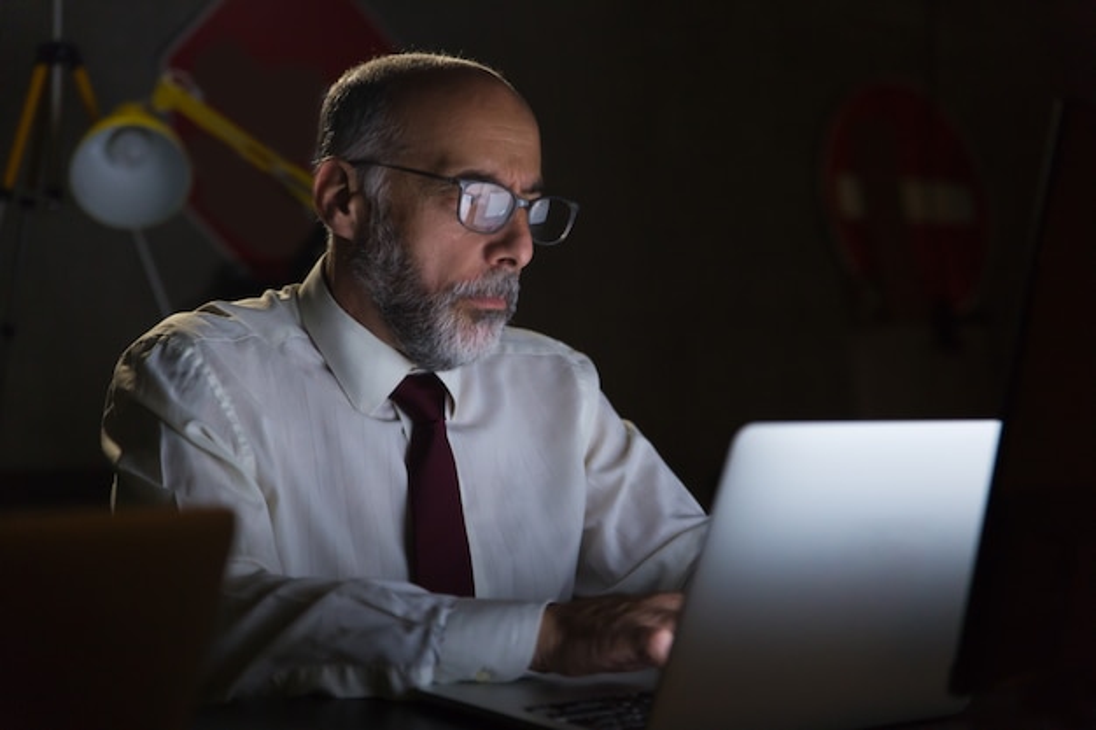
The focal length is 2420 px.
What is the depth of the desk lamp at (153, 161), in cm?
311.9
